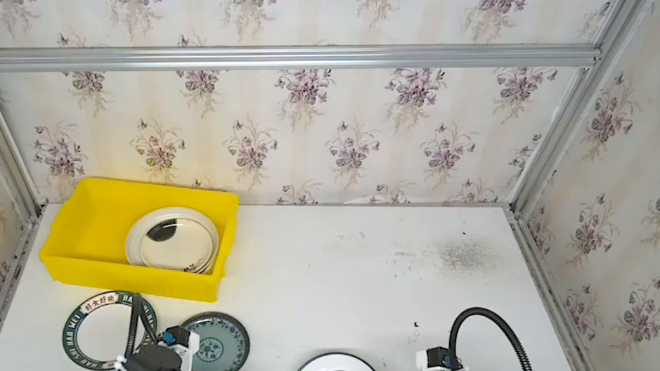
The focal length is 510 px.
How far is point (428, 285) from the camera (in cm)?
110.4
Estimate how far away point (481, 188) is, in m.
1.279
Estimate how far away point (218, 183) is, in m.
1.236
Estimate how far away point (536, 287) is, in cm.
111.9
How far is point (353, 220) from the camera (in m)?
1.238
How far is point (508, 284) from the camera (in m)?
1.104
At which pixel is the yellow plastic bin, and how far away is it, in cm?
(156, 239), 110.9 cm
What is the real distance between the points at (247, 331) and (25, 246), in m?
0.600
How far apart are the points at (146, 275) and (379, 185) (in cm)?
60.2
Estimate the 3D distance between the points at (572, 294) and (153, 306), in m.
0.894
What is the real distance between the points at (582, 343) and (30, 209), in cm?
126.4
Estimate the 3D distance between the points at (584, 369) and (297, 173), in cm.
72.8
